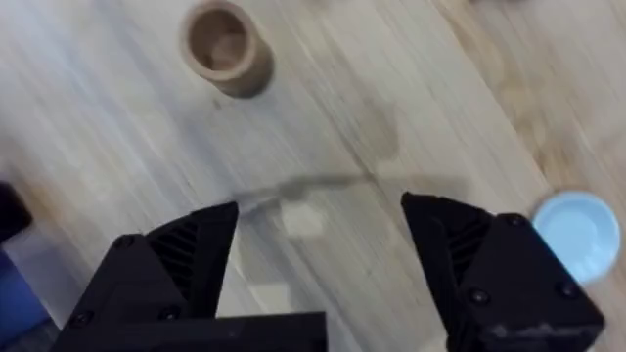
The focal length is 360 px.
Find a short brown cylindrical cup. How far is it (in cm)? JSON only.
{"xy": [227, 53], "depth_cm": 31.0}
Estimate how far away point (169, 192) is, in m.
0.324
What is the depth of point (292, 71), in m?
0.319
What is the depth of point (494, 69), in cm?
32.0
